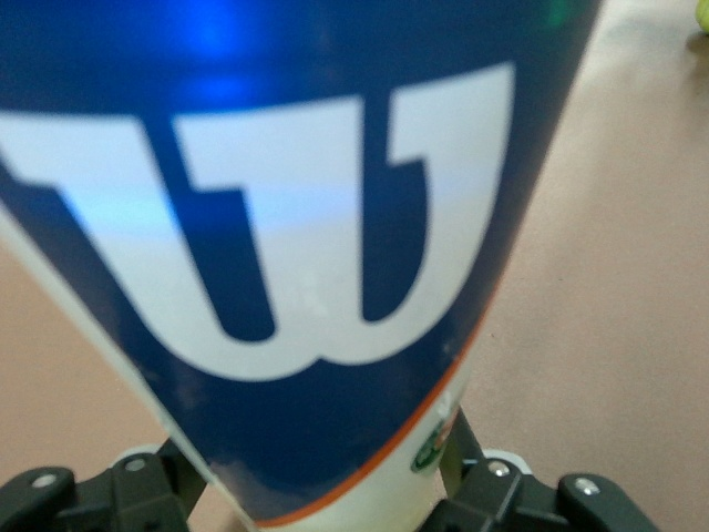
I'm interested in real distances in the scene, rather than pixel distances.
the point at column 442, row 264 → the point at column 470, row 421 length ... 15.5 centimetres
depth of the point at column 470, row 421 ... 20.2 centimetres
which nearer the point at column 203, row 497 or the point at column 561, row 154 ... The point at column 203, row 497
range to the point at column 487, row 427 ... 20.0 centimetres
the point at column 547, row 174 depth estimate ... 33.3 centimetres
the point at column 63, row 454 z distance from camera ... 19.6 centimetres
